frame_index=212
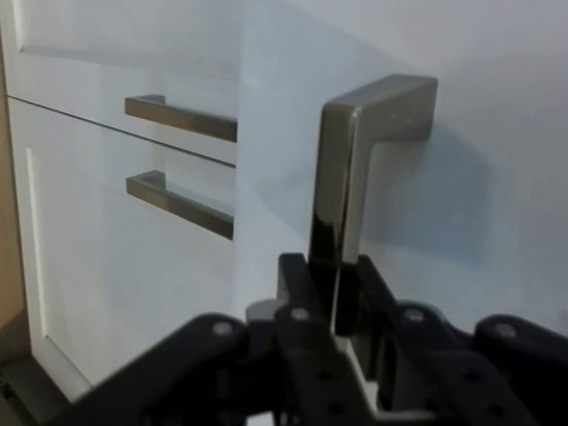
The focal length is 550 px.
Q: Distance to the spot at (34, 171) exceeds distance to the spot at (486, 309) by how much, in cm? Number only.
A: 48.1
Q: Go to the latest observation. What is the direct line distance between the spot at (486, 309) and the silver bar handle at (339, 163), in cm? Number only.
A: 7.2
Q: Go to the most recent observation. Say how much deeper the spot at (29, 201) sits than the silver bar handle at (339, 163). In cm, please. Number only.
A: 54.6
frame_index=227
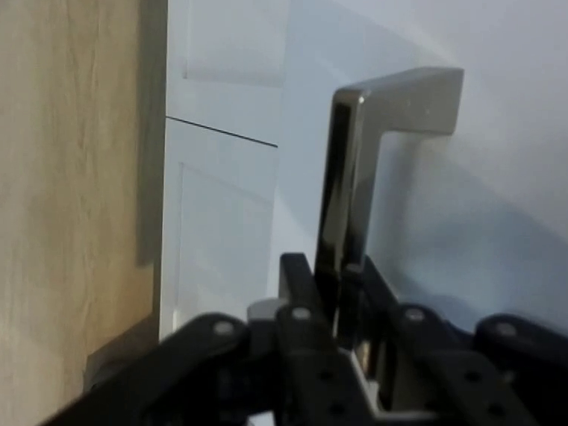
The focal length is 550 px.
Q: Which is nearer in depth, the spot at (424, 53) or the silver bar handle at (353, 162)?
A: silver bar handle at (353, 162)
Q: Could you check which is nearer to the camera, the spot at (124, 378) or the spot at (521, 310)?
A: spot at (124, 378)
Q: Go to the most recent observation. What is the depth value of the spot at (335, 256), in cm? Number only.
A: 15.3
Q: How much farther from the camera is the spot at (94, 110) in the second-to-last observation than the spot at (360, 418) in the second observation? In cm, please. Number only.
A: 42.0
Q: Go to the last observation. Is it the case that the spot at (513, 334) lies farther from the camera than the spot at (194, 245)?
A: nope
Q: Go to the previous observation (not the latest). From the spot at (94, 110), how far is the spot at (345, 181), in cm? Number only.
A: 41.6
